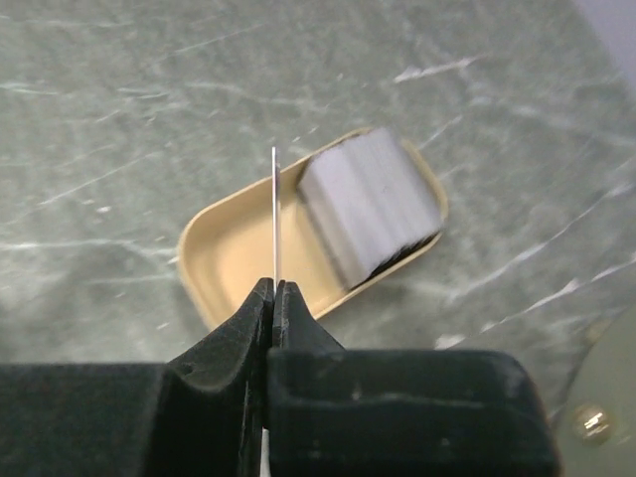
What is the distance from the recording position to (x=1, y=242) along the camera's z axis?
0.302 meters

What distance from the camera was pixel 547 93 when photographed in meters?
0.414

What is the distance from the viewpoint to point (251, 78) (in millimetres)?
371

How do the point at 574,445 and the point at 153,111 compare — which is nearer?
the point at 574,445

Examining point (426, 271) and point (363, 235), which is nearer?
point (363, 235)

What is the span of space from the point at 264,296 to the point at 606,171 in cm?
39.9

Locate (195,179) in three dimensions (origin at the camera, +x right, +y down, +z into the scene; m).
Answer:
(-0.098, -0.047, 0.338)

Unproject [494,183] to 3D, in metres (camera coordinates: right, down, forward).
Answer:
(0.152, -0.048, 0.379)

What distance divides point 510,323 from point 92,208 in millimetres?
337

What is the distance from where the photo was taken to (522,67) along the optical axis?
1.372 ft

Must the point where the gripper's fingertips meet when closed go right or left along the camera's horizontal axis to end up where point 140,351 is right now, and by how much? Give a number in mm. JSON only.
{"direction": "left", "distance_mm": 112}

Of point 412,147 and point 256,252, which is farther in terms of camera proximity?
point 412,147

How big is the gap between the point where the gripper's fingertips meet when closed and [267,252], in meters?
0.181

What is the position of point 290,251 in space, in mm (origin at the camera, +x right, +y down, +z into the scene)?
(-21, 10, 331)

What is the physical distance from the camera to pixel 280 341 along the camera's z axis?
90mm

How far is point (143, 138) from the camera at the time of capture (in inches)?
13.42

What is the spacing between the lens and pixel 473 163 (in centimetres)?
38.2

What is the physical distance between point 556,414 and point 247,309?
0.317 m

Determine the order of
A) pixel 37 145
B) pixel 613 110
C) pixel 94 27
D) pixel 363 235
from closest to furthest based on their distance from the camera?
pixel 363 235, pixel 37 145, pixel 94 27, pixel 613 110

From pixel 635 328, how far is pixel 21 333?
423 mm

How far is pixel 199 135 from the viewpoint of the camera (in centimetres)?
34.9

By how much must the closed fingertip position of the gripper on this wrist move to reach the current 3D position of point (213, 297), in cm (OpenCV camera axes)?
(-6.3, 2.5, 16.2)

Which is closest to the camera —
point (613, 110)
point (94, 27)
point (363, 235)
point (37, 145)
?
point (363, 235)

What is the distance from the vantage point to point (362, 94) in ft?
1.256

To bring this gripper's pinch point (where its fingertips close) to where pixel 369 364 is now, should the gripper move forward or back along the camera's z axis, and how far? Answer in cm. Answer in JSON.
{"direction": "back", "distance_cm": 11.5}

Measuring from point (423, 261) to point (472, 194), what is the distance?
0.077 meters

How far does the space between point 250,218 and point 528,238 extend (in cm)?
23.2
